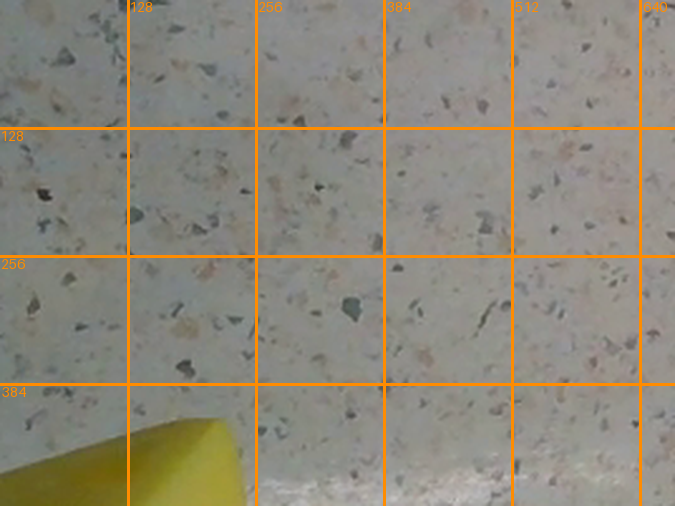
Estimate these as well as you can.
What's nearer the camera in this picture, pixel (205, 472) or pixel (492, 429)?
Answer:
Pixel (205, 472) is closer to the camera.
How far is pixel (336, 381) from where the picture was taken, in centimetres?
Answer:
I'd say 17.4 cm.
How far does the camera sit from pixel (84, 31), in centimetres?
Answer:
About 14.9 cm from the camera.
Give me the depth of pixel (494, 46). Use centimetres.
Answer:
Its depth is about 16.4 cm.
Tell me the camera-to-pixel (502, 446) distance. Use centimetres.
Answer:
I'd say 18.5 cm.
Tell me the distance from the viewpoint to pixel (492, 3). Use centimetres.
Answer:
Close to 16.2 cm.
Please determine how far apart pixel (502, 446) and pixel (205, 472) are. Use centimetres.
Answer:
They're about 10.3 cm apart.
